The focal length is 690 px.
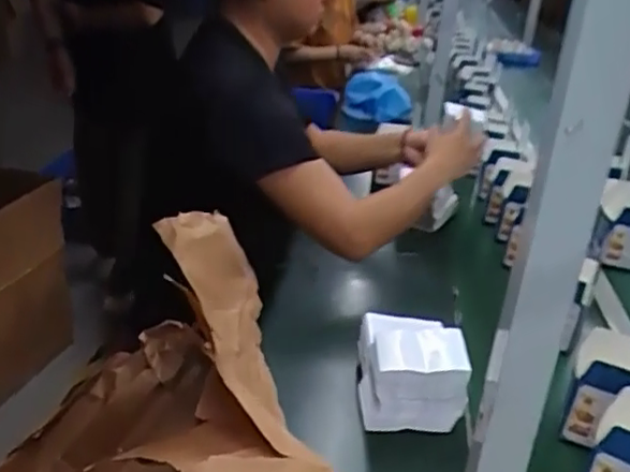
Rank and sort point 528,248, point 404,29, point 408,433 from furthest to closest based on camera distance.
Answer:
1. point 404,29
2. point 408,433
3. point 528,248

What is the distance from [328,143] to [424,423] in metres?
0.60

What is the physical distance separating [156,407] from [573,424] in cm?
50.5

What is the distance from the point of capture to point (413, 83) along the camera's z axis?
225.2 centimetres

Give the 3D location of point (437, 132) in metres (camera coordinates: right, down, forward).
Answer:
(0.202, -0.171, 1.137)

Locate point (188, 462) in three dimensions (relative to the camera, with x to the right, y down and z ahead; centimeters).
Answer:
(-10.3, 18.5, 56.2)

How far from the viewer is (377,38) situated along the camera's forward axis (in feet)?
7.29

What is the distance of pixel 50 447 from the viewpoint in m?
0.85

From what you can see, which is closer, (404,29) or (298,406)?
(298,406)

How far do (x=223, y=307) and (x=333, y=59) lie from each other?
1491mm

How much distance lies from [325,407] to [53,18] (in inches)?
60.46

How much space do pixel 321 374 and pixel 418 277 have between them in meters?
0.23

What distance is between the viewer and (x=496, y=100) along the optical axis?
166.2cm

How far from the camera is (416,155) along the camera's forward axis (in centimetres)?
118.7

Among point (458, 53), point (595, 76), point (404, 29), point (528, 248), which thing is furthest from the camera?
point (404, 29)

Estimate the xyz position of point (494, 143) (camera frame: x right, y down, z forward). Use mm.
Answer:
(373, -193, 1432)

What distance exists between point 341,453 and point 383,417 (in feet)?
0.73

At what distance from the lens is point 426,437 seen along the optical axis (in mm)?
823

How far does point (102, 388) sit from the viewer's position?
88.3cm

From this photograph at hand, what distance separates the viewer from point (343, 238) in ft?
3.77

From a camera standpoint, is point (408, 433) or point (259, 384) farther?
point (408, 433)

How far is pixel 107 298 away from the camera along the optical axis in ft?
7.10

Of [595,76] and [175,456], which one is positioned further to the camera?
[175,456]
